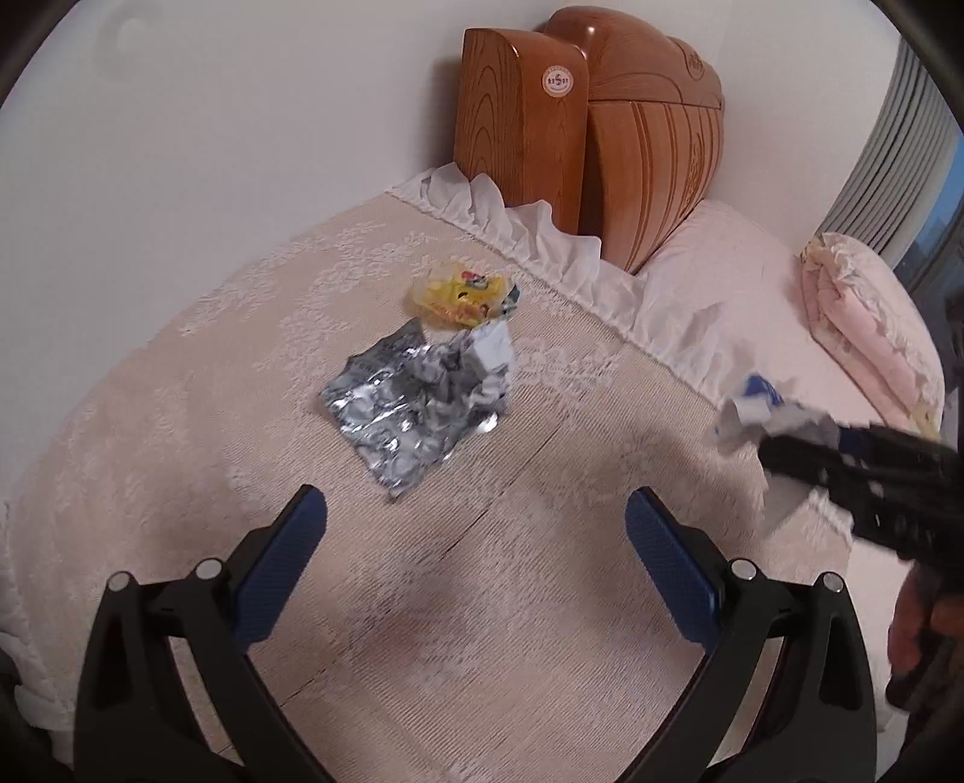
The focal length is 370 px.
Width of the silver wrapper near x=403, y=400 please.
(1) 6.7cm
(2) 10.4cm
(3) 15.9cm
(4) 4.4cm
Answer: 1
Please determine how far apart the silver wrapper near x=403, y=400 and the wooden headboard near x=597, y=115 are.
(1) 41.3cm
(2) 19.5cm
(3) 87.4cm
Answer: 1
